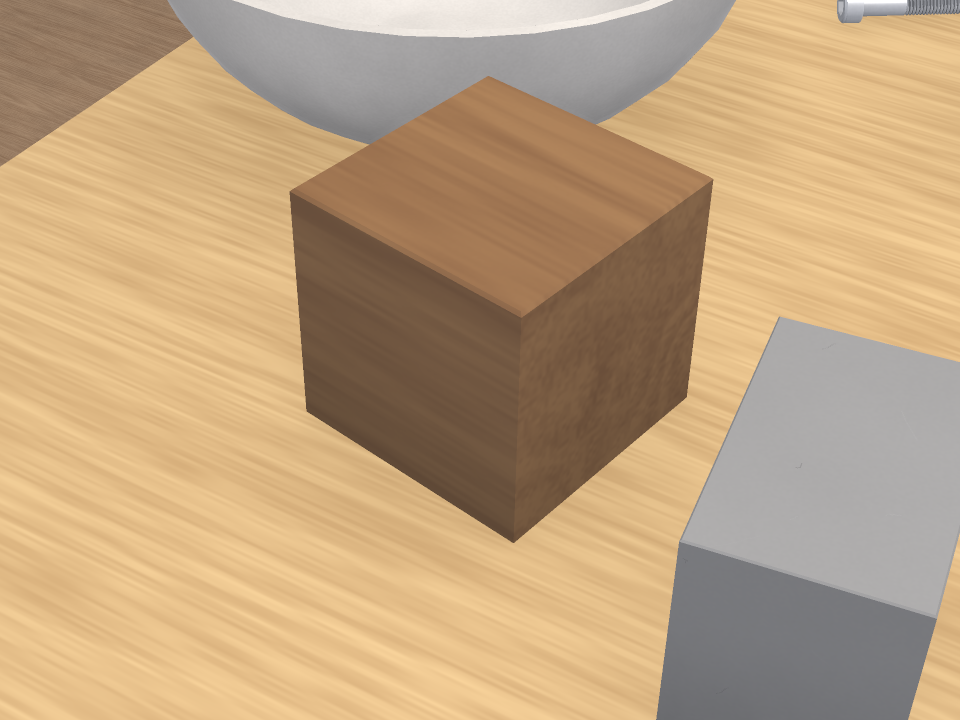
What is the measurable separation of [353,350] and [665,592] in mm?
73

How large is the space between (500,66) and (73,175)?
0.379ft

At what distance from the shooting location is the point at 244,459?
320 millimetres

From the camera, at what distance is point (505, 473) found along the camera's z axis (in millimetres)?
294

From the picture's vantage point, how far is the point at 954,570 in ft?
0.984

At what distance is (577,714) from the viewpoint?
0.274 meters

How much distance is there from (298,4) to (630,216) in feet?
0.601

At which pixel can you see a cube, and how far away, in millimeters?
(499, 298), 271 millimeters

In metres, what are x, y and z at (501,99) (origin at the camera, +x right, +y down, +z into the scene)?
(0.004, -0.051, 0.319)

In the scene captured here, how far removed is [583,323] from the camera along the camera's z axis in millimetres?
286

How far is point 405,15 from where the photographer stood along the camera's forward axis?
0.449 metres

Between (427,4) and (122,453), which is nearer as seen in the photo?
(122,453)

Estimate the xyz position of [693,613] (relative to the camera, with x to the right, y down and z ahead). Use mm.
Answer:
(31, 37, 241)

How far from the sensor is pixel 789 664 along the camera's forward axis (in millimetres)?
240

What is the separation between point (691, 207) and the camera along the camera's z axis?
11.75 inches

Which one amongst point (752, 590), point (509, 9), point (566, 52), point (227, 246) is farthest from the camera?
point (509, 9)

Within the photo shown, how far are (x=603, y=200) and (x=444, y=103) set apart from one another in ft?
0.143

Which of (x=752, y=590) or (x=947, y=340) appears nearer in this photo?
(x=752, y=590)
